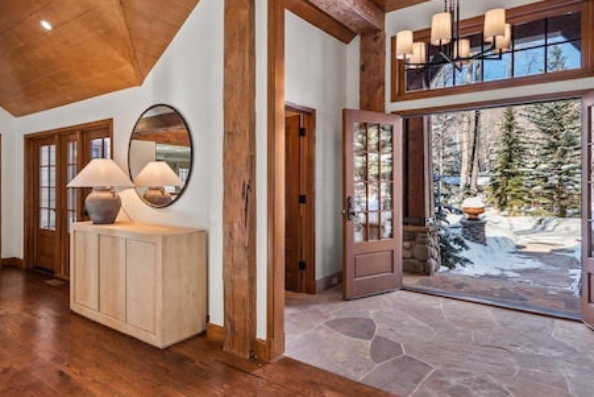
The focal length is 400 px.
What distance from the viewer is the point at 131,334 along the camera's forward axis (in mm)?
3100

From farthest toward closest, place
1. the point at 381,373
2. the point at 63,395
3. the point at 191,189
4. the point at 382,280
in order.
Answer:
the point at 382,280
the point at 191,189
the point at 381,373
the point at 63,395

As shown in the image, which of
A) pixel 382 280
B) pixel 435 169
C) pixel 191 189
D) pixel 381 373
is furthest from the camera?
pixel 435 169

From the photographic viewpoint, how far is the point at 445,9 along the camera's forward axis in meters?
4.23

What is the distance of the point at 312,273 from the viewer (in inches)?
178

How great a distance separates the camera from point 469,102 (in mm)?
4276

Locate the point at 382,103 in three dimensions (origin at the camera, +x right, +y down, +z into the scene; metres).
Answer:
(0.99, -1.13, 4.79)

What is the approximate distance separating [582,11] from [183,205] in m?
4.03

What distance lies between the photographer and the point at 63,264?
4.89m

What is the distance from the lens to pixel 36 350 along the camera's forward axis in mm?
2764

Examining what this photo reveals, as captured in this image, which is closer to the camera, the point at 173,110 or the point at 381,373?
the point at 381,373

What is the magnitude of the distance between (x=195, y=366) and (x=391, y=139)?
3.29 m

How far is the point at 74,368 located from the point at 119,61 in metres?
2.77

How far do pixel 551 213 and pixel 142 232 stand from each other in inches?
321

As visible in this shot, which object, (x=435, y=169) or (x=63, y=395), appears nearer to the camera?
(x=63, y=395)

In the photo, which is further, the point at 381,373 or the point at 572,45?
the point at 572,45

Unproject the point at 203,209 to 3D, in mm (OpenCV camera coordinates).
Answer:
(-821, 89, 3412)

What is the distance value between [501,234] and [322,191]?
5.55m

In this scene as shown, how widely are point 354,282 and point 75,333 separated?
2.71 m

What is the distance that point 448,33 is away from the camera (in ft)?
10.8

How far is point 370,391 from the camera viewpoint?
97.0 inches

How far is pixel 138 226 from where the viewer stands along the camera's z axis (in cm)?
352

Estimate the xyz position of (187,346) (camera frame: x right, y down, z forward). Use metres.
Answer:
(-0.83, 1.11, 2.99)
